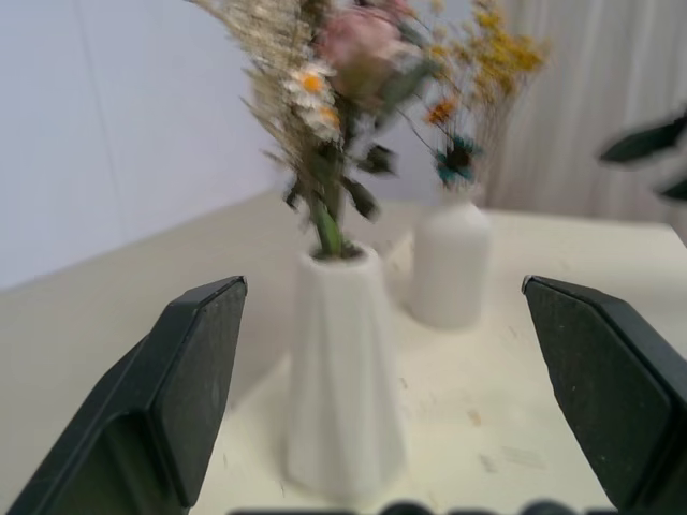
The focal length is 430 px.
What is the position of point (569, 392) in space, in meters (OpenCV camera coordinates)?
(0.046, 0.027, 0.085)

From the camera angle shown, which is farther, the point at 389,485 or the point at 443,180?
the point at 443,180

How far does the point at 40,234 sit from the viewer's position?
0.54 metres

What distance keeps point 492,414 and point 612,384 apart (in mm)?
271

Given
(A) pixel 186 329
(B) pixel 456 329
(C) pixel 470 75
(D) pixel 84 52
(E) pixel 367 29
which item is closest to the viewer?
(A) pixel 186 329

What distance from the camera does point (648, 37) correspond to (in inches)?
46.14

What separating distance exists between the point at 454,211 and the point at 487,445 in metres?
0.20

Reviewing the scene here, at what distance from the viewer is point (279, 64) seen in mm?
187

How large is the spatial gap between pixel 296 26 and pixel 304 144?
5.2 centimetres

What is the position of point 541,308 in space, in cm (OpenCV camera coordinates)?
(4.4, 1.1, 9.3)

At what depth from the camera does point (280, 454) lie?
0.28 m

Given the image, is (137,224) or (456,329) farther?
(137,224)

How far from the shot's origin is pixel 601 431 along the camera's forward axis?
0.07 meters

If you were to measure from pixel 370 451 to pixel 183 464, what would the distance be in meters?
0.19

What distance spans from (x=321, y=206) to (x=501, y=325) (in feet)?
0.97

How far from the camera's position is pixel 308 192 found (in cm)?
21.1

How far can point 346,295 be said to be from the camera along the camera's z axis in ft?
0.69

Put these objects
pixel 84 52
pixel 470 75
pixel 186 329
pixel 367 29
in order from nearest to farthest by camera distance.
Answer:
pixel 186 329 < pixel 367 29 < pixel 470 75 < pixel 84 52

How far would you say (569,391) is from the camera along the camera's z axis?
0.09 metres

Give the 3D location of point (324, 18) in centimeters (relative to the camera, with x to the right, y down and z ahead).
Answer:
(-0.9, -11.0, 19.0)

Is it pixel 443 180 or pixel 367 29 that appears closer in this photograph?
pixel 367 29

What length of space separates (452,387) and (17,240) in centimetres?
53.8

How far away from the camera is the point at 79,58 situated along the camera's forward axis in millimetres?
548
